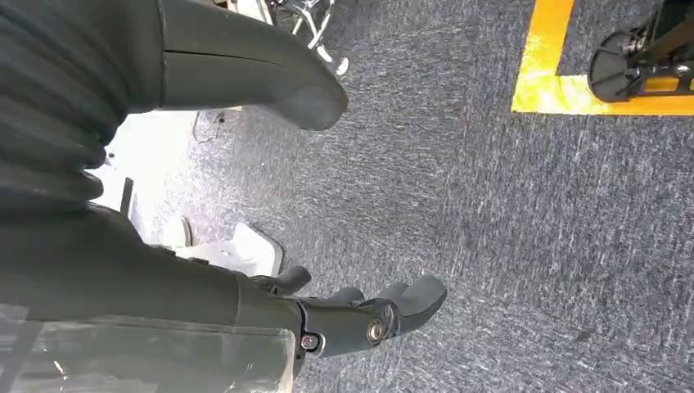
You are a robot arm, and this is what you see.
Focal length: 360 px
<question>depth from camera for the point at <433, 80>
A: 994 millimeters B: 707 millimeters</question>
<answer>B: 707 millimeters</answer>
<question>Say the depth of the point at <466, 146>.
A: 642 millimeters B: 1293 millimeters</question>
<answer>A: 642 millimeters</answer>
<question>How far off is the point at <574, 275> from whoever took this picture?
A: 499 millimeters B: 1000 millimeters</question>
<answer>A: 499 millimeters</answer>
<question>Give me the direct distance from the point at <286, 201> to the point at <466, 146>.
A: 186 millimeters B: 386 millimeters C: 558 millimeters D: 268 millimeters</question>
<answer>C: 558 millimeters</answer>
